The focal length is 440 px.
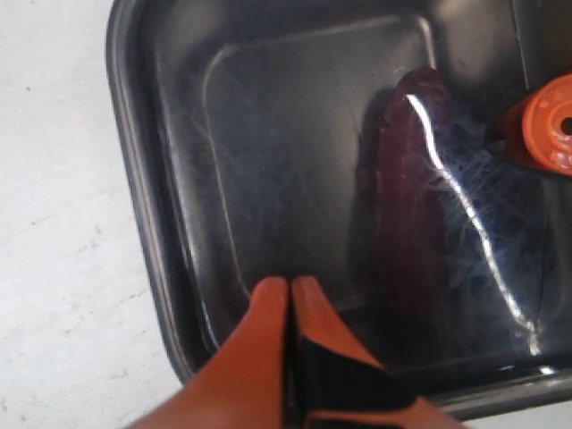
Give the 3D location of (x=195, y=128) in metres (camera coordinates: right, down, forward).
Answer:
(-0.037, -0.028, 0.184)

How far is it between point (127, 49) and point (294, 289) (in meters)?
0.127

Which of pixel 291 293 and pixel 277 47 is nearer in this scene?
pixel 291 293

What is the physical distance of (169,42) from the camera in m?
0.182

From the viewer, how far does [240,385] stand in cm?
6.9

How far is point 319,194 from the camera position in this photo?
0.187m

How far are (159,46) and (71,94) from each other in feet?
0.134

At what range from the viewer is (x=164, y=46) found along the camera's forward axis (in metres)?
0.182

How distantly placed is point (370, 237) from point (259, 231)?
0.047m

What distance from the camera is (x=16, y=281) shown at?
0.182 meters

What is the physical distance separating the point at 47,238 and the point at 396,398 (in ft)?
0.537

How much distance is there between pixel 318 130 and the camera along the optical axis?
0.187 m

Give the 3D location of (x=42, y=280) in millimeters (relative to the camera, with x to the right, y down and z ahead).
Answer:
(-100, 35, 183)

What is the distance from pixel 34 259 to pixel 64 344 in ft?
0.122

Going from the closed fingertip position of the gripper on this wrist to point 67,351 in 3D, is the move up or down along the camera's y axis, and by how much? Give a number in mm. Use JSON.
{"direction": "down", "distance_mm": 33}

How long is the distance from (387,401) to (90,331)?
0.156 m

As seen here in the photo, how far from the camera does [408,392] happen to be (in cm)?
6.8

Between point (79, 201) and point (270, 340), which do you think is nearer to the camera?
point (270, 340)

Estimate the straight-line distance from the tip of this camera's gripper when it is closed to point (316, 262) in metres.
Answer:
0.069

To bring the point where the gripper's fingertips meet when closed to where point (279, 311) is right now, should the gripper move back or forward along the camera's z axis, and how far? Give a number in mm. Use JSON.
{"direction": "back", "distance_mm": 25}

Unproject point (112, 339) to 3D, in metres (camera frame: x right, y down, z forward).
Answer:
(-0.072, 0.060, 0.186)

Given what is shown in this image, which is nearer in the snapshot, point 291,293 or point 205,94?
point 291,293

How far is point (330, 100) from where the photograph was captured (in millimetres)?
187

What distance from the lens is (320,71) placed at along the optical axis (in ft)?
0.609

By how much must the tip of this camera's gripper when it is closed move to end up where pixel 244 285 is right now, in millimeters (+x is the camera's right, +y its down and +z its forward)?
(-19, 7, 66)
